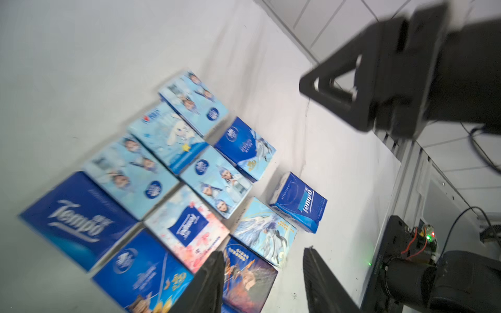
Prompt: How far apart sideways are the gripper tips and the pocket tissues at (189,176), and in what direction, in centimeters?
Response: left 7.5 centimeters

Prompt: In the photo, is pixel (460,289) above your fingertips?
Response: no

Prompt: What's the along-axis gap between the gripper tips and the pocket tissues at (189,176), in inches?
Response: approx. 3.9 inches

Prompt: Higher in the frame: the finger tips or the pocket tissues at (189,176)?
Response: the pocket tissues at (189,176)

